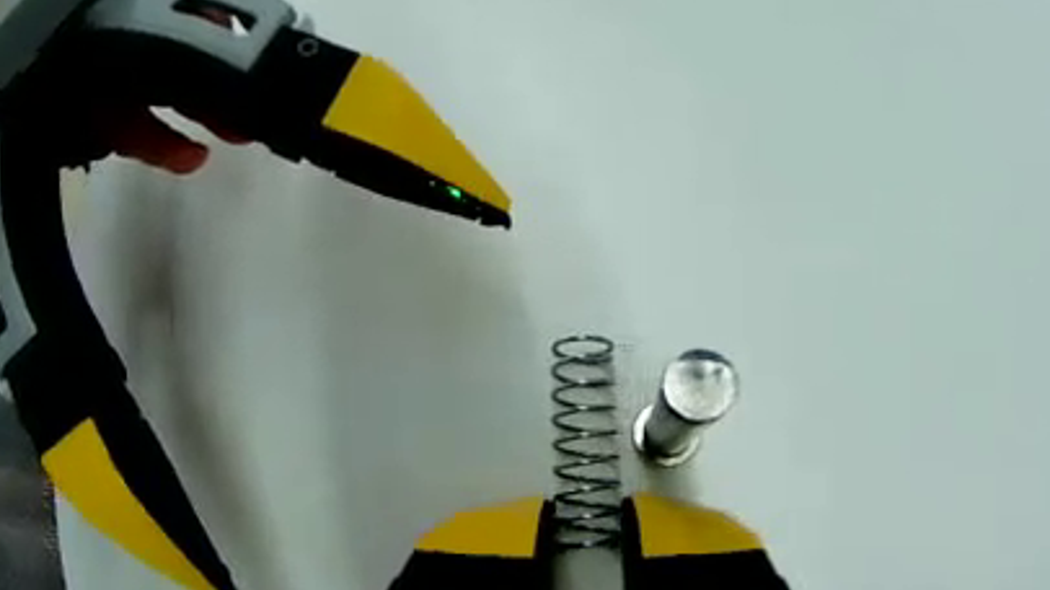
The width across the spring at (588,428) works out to 1.5 cm.
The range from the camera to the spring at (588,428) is 13.0 cm.
